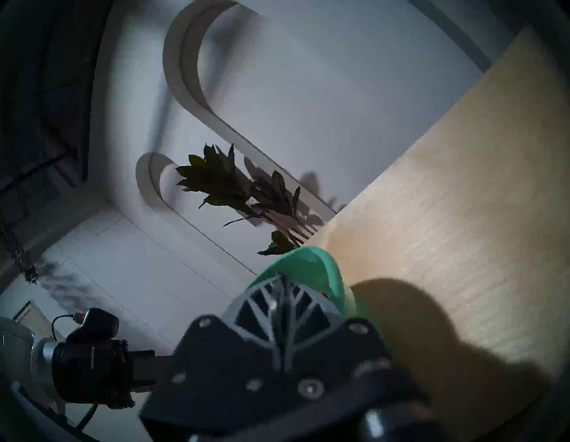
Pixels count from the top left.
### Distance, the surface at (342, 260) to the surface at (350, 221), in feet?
0.3 ft

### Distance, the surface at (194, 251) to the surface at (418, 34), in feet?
8.5 ft

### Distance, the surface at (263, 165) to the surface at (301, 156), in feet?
1.0 ft

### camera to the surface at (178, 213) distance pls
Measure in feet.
8.0 ft

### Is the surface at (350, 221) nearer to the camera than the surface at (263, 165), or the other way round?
the surface at (350, 221)

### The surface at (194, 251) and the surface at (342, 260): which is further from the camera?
the surface at (194, 251)

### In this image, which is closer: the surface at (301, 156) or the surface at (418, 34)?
the surface at (418, 34)

